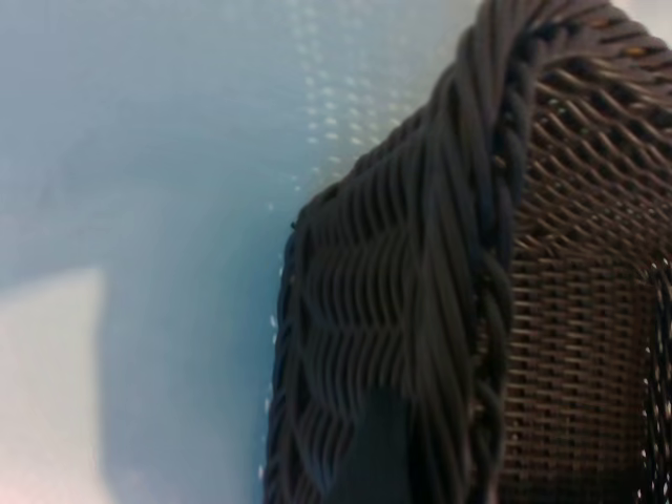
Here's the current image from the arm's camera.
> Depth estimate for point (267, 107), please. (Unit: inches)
Depth: 6.8 inches.
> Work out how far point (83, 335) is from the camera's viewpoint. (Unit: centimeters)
Its depth is about 14.1 centimeters.
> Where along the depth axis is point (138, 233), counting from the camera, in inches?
Close to 5.8 inches.
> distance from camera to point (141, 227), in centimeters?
14.8 centimeters.
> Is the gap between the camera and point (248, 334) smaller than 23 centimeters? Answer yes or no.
yes
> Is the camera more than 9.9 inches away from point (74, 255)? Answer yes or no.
no
